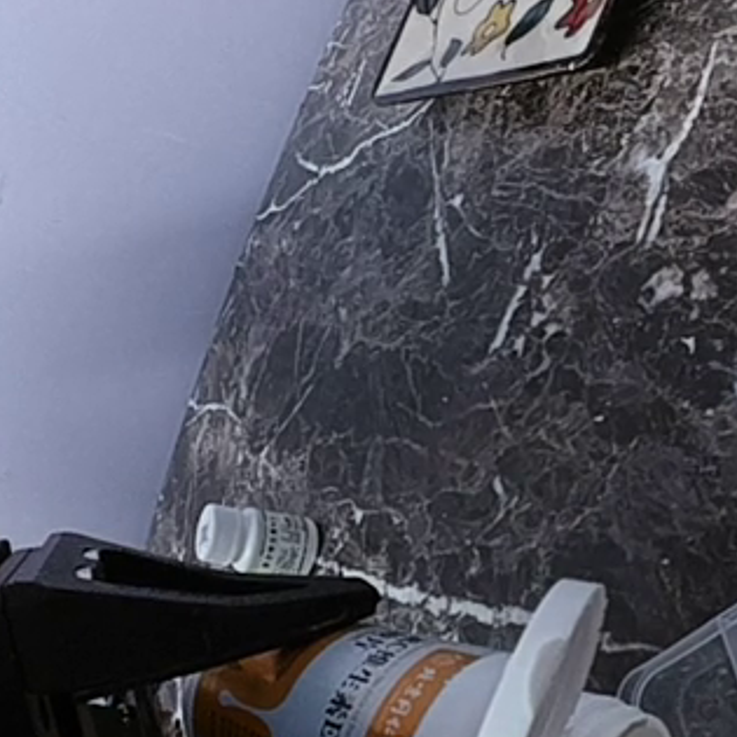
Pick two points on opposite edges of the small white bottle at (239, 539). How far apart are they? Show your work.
Actual span ≈ 5.4 cm
Opposite edges: (195, 534), (316, 548)
Span in the image = √((316 − 195)² + (548 − 534)²) = 122 px
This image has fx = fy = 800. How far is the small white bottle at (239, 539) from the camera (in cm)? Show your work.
Distance from the camera = focal length × actual span / span in the image = 800 × 5.4 / 122 = 35.4 cm
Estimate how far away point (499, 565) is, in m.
0.241
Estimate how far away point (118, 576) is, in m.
0.160
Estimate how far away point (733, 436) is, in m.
0.183
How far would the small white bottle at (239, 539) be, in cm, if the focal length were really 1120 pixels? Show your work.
Distance from the camera = focal length × actual span / span in the image = 1120 × 5.4 / 122 = 49.6 cm
